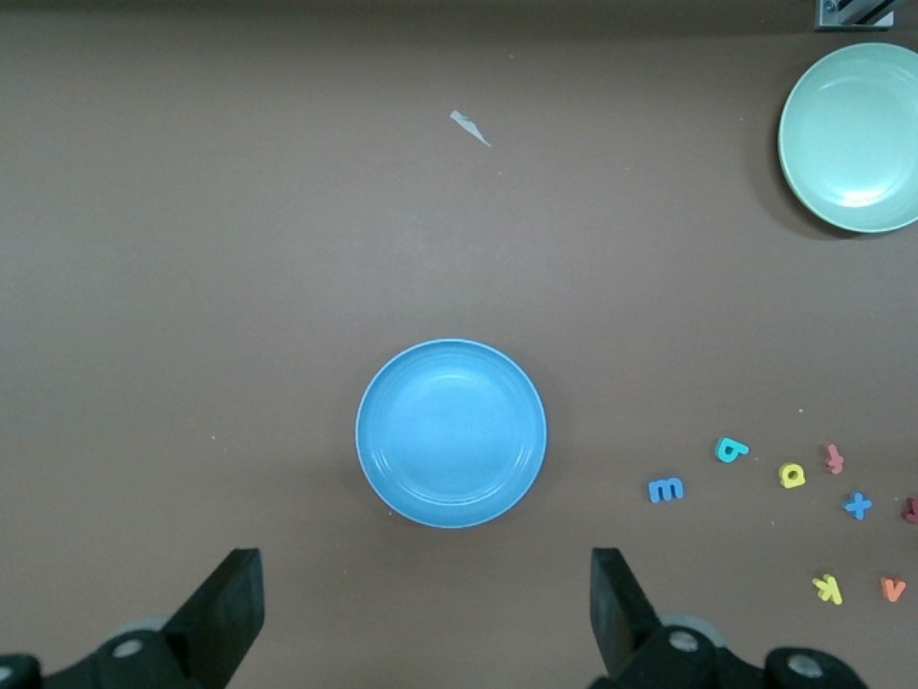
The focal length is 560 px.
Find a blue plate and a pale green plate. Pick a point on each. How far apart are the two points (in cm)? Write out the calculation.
Blue plate: pixel (452, 432), depth: about 59.6 cm
Pale green plate: pixel (857, 137), depth: about 60.0 cm
Difference across the image: about 54.4 cm
Depth difference = 60.0 - 59.6 = 0.4 cm
Straight-line distance = sqrt(difference across the image^2 + depth difference^2) = sqrt(54.4^2 + 0.4^2) = 54.4 cm
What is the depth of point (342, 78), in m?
0.58
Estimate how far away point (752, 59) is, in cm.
59.7
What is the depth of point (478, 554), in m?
0.60
